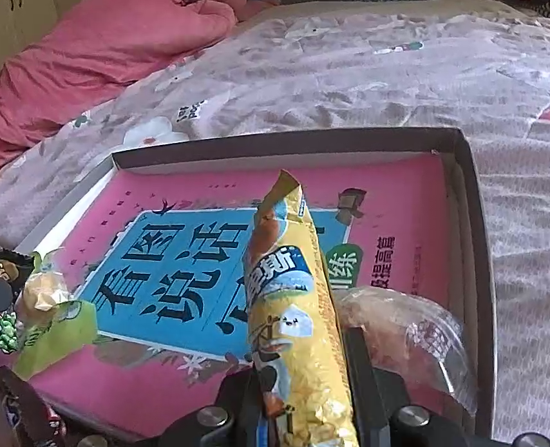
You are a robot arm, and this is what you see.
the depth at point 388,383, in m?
Around 0.088 m
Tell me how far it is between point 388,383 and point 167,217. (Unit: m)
Around 0.228 m
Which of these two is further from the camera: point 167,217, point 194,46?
Point 194,46
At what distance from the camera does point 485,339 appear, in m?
Around 0.121 m
